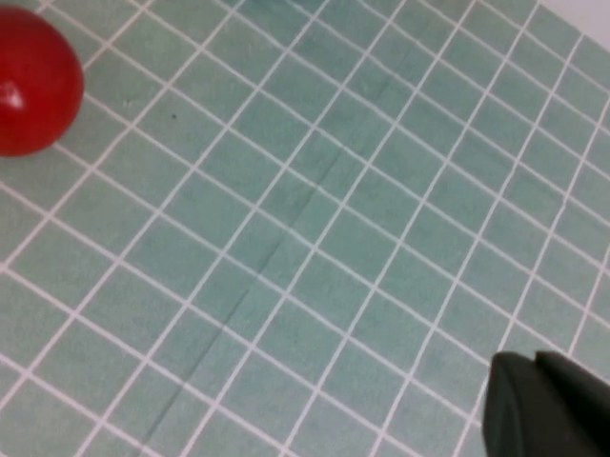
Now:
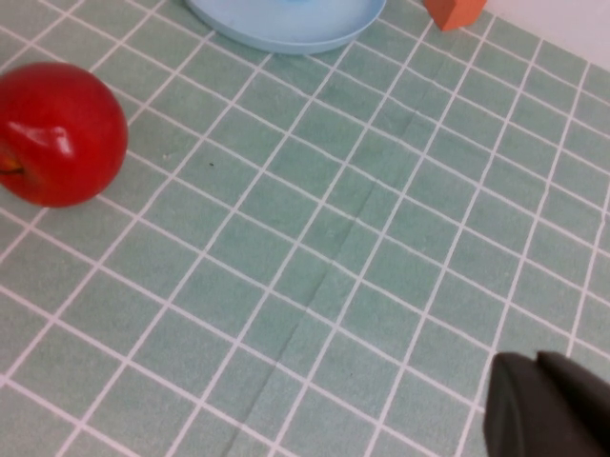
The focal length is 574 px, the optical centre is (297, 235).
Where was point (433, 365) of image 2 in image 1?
[374, 337]
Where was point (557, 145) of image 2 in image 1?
[532, 122]
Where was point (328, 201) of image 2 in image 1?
[291, 165]
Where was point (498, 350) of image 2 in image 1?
[441, 328]
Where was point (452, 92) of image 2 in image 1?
[435, 55]
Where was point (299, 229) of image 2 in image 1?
[259, 193]
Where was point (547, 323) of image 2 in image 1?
[491, 303]
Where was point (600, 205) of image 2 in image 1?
[564, 188]
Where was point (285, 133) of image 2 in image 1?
[255, 88]
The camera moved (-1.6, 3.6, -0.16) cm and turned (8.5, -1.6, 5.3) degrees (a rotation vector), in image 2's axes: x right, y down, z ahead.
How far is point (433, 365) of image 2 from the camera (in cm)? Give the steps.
Match in image 1: (374, 337)
Lens distortion: small
With the camera's turn undone = (374, 337) rotated by (-8.5, 1.6, -5.3) degrees = (407, 420)
Disparity in y = 420 - 365 = 55 px
Pixels from centre = 420 - 235 = 185 px
Depth = (focal length * move down - pixels from centre * move ahead) / disparity = (574 * 3.6 - 185 * (-0.16)) / 55 = (2066.4 - (-29.6)) / 55 = 2096 / 55 = 38.1 cm
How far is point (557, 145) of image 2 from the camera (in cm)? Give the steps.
Match in image 1: (532, 122)
Lens distortion: small
With the camera's turn undone = (532, 122) rotated by (-8.5, 1.6, -5.3) degrees = (538, 186)
Disparity in y = 186 - 145 = 41 px
Pixels from centre = 186 - 235 = -49 px
Depth = (focal length * move down - pixels from centre * move ahead) / disparity = (574 * 3.6 - (-49) * (-0.16)) / 41 = (2066.4 - 7.84) / 41 = 2058.56 / 41 = 50.2 cm
